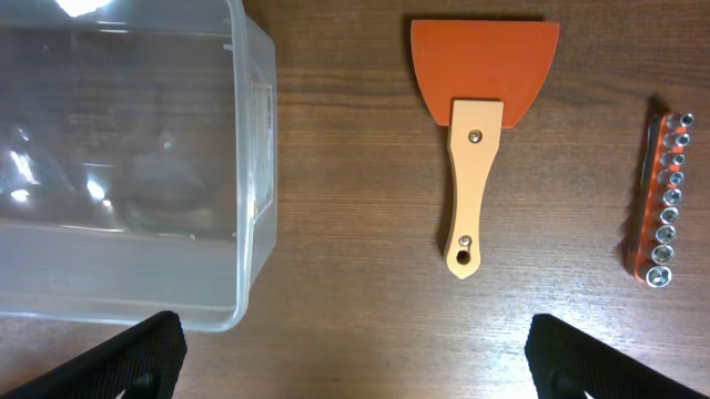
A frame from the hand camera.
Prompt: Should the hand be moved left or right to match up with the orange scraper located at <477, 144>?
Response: The orange scraper located at <477, 144>? right.

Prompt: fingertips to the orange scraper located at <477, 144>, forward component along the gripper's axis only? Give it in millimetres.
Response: About 175 millimetres.

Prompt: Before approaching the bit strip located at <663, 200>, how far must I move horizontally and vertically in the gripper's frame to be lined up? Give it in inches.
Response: The alignment correction needed for the bit strip located at <663, 200> in the gripper frame is 8.5 inches to the right and 1.3 inches down.

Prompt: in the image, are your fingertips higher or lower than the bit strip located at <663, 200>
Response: In the image, the fingertips appear lower than the bit strip located at <663, 200>.

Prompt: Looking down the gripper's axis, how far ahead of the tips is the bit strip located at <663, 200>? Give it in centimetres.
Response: 15.4 centimetres from the fingertips.

